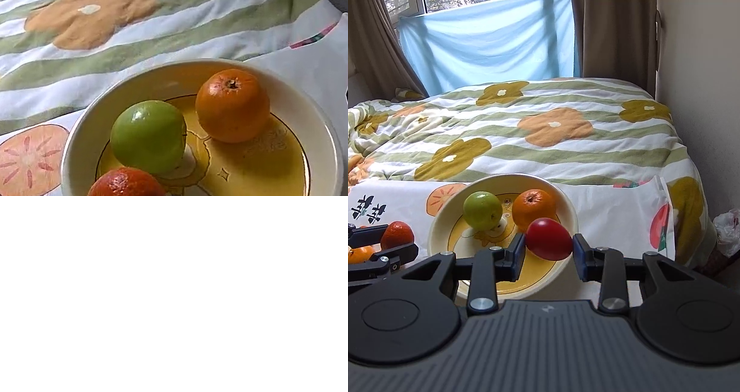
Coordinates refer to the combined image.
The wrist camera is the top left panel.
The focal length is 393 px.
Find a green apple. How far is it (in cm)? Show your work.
Position in the image: (148, 137)
Opposite edges: (113, 123), (185, 147)
Span in pixels = √((185 − 113)² + (147 − 123)²) = 76 px
True span ≈ 5.4 cm
Depth = focal length × true span ÷ span in pixels = 393 × 5.4 ÷ 76 = 27.9 cm
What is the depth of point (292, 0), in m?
0.734
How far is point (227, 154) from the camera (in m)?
0.297
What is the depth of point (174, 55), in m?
0.690
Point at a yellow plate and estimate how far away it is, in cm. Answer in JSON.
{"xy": [324, 132], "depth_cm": 26.4}
